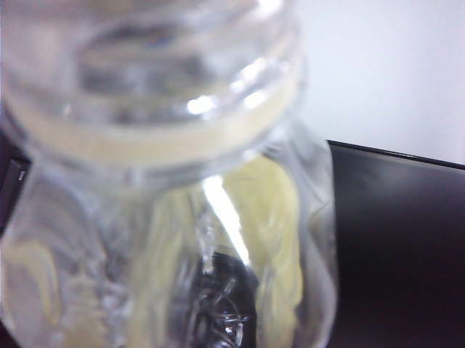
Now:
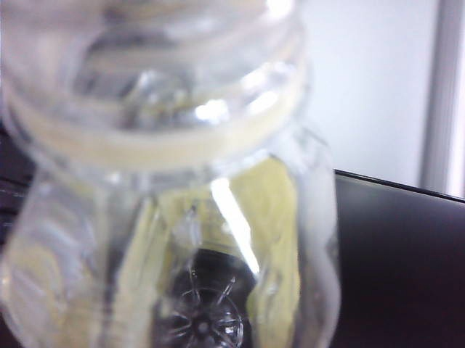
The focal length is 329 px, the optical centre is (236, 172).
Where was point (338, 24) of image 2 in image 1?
out of view
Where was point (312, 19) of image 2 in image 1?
out of view
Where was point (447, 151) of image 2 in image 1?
out of view
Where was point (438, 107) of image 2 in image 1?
out of view
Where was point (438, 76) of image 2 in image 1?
out of view
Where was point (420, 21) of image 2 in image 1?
out of view
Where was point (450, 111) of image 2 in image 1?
out of view
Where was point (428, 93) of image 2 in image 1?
out of view
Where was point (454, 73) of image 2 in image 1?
out of view
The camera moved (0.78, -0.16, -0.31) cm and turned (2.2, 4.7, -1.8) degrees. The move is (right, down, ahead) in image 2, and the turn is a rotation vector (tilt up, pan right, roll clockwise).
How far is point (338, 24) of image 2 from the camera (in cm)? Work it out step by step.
In image 1: out of view, so can't triangulate
Depth by eye ≈ 37.5 cm
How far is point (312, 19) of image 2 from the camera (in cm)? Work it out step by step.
In image 1: out of view, so can't triangulate
Depth by eye ≈ 37.0 cm
